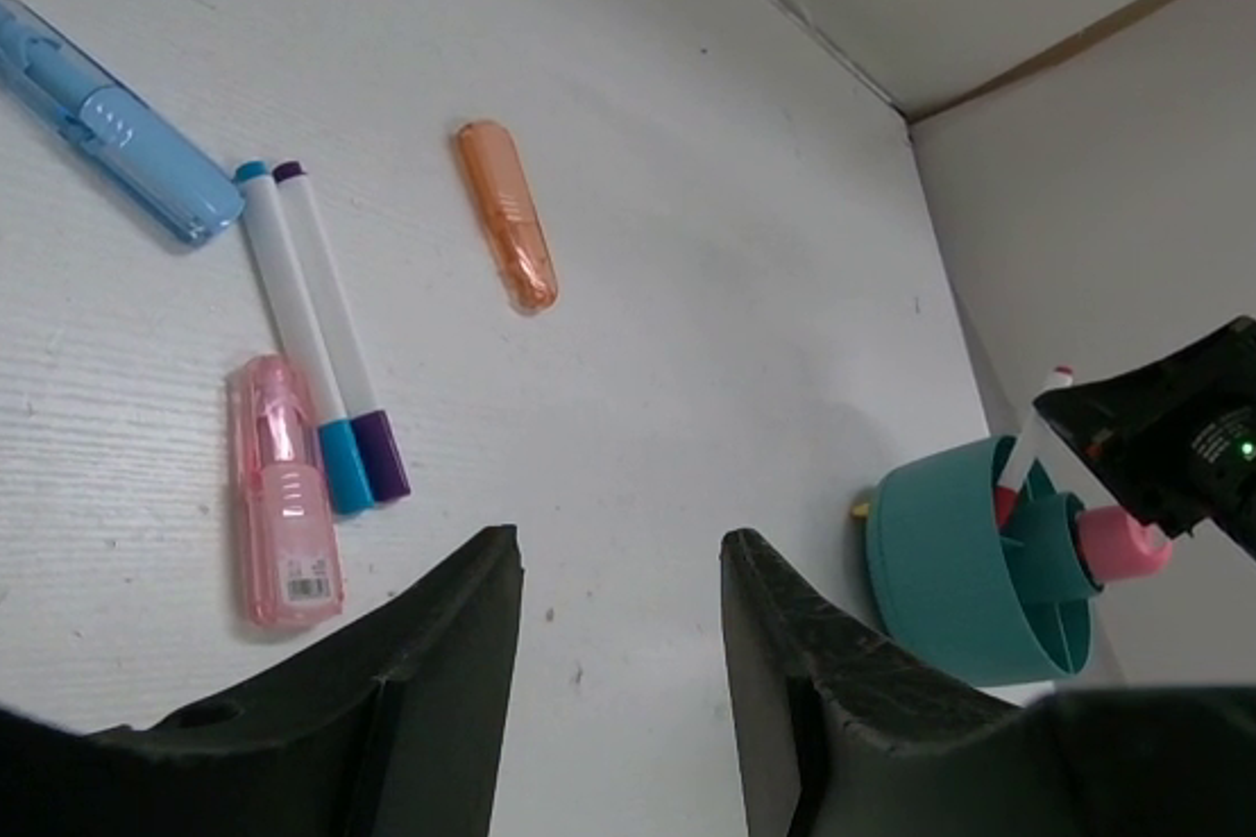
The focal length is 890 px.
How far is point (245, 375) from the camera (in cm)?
27.7
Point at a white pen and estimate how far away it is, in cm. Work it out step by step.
Pixel: (275, 257)
Edge pixels: (247, 165), (355, 511)
Span in pixels = sqrt((355 - 247)^2 + (511 - 165)^2) = 362 px
Physical span: about 12.2 cm
Depth = focal length * physical span / span in pixels = 890 * 12.2 / 362 = 30.0 cm
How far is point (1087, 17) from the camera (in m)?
0.84
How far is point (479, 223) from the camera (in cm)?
38.0
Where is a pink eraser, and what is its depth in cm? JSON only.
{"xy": [1123, 547], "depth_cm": 48.1}
